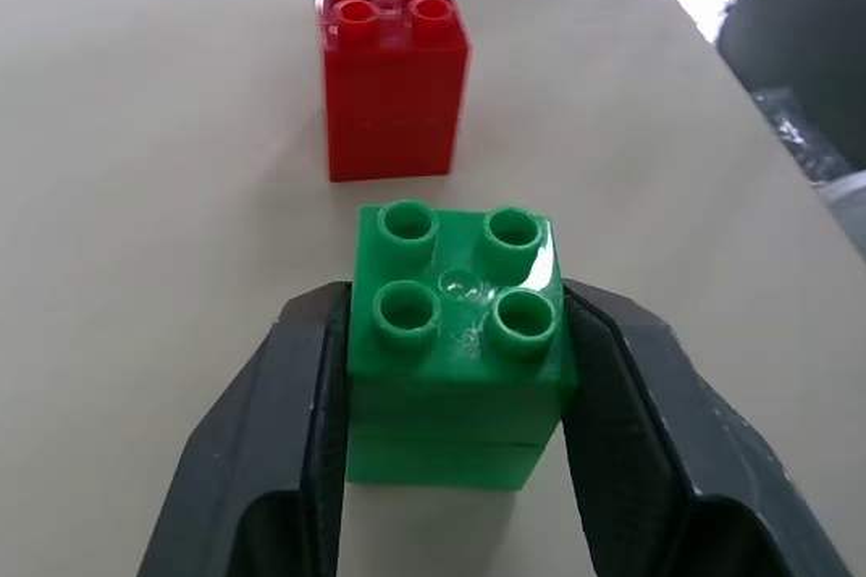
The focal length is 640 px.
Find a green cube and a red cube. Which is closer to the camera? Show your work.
Green cube: pixel (461, 361), depth ≈ 8.1 cm
Red cube: pixel (393, 37), depth ≈ 14.1 cm
Depths: 8.1 < 14.1
Answer: green cube
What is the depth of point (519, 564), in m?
0.104
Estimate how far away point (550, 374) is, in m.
0.080
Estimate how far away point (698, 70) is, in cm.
19.7
